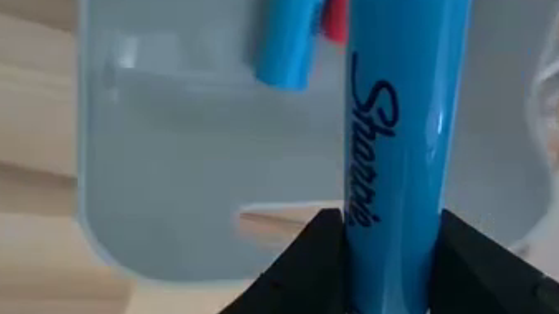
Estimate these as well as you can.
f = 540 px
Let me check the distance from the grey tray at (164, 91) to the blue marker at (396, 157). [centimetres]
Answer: ~13.1 centimetres
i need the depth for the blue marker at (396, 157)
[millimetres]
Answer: ~75 millimetres
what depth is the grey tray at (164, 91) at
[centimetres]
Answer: ~19.1 centimetres
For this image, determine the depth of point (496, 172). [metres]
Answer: ~0.177 metres
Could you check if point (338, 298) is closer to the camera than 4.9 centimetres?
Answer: No
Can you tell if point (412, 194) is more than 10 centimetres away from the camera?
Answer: No
